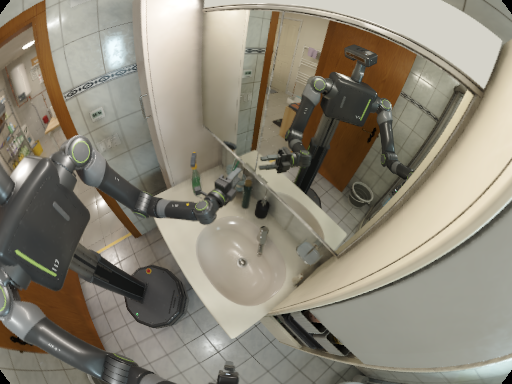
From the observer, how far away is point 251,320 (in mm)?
716

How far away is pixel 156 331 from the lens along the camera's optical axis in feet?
3.71

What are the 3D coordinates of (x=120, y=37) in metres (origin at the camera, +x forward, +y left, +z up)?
(0.538, 0.686, 0.782)

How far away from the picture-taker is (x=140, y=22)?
397 millimetres

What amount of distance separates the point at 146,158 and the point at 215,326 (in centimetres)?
144.4

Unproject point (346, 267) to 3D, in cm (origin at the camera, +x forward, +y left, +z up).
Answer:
(37.5, -20.9, -17.4)

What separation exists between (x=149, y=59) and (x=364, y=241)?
3.231 ft

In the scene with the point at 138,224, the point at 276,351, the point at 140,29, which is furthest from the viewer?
the point at 138,224

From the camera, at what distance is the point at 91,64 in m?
0.53

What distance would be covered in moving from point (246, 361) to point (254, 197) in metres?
1.36

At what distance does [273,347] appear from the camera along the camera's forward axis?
1195 millimetres

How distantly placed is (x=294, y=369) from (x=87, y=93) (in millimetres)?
2415

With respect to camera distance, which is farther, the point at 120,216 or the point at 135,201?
the point at 120,216

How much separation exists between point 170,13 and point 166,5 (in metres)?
0.04

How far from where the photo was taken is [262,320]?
1008 millimetres

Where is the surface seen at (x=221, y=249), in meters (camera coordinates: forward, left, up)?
(1.032, 0.198, -0.330)

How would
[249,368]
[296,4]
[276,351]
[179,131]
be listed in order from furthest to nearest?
1. [276,351]
2. [249,368]
3. [179,131]
4. [296,4]

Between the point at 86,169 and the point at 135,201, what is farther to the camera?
the point at 135,201

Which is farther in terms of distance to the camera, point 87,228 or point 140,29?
point 87,228

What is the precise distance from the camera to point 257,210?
3.351ft

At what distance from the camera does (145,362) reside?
0.91m

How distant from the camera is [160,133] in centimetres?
82.8

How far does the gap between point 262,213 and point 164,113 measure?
2.378 ft
